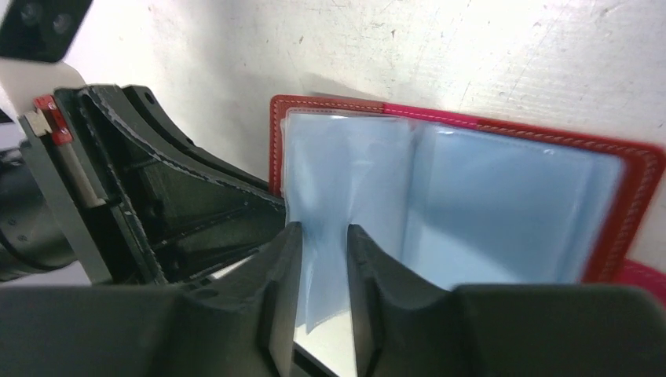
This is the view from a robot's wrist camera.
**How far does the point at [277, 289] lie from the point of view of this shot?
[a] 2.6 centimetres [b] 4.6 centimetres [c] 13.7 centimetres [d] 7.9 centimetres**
d

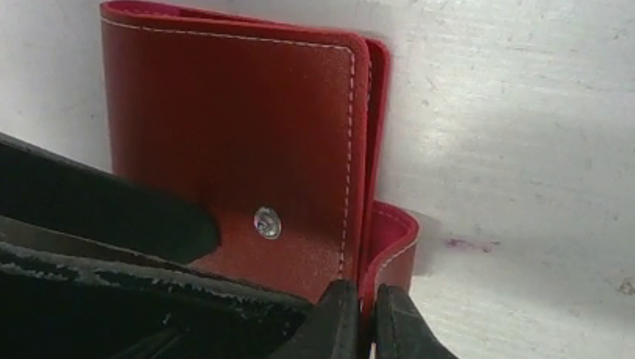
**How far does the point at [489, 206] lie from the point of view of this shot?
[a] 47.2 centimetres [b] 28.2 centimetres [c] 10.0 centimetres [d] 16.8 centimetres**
d

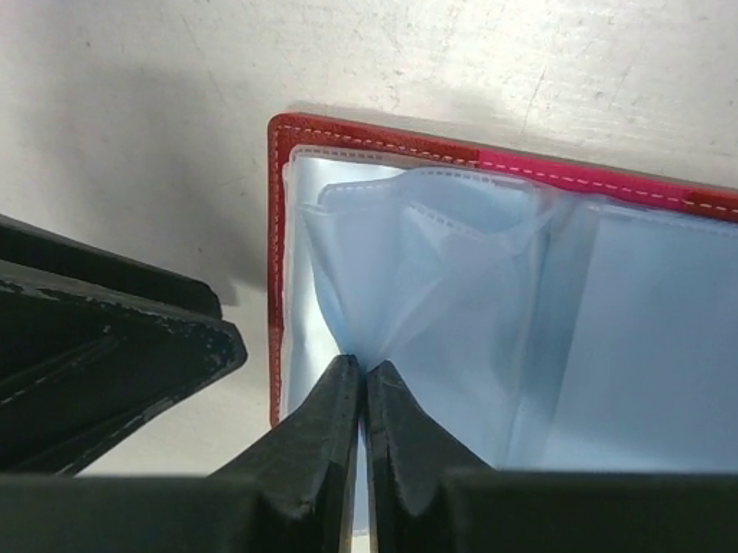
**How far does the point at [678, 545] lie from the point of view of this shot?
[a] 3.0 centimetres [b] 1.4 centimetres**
a

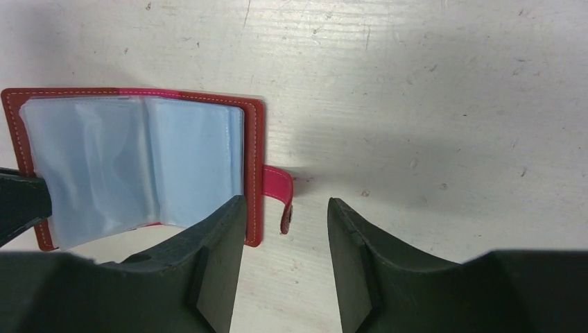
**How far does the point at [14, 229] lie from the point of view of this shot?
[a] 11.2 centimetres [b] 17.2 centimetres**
b

